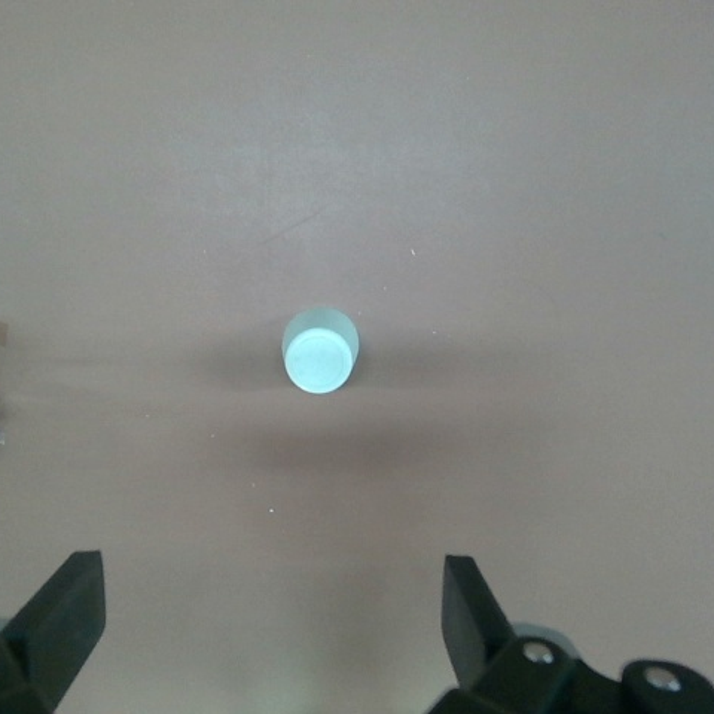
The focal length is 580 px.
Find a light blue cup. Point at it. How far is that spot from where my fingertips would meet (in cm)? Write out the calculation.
Where the fingertips would meet: pixel (279, 568), depth: about 16.4 cm
Light blue cup: pixel (322, 341), depth: about 47.5 cm
Forward = object depth - fingertip depth = 47.5 - 16.4 = 31.1 cm
Right of the fingertips: about 1.4 cm
Down from the fingertips: about -7.4 cm
Total distance = sqrt(forward^2 + right^2 + down^2) = sqrt(31.1^2 + 1.4^2 + (-7.4)^2) = 32.0 cm
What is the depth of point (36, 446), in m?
0.594
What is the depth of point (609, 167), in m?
0.527
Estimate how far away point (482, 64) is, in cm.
51.3
